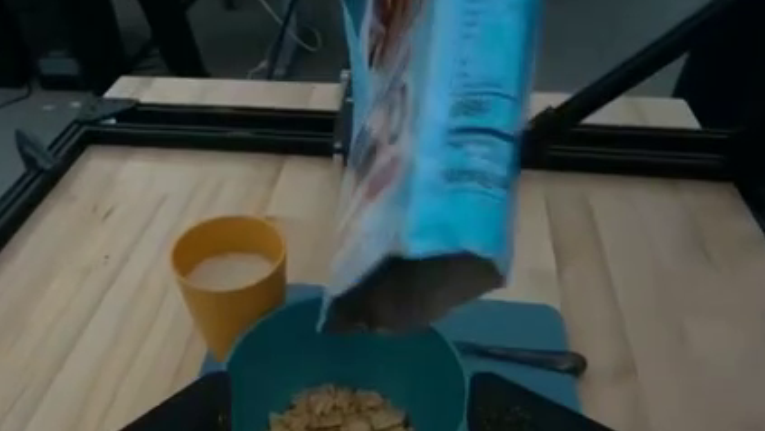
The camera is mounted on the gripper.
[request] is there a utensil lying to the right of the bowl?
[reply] yes, there is
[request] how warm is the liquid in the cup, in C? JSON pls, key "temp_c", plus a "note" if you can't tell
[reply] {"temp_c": null, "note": "can't tell temperature from a photo"}
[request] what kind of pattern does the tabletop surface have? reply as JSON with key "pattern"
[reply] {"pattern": "wood grain"}
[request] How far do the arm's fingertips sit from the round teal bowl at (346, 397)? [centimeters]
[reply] 30.5 centimetres.
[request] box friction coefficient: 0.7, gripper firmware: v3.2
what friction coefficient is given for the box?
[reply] 0.7
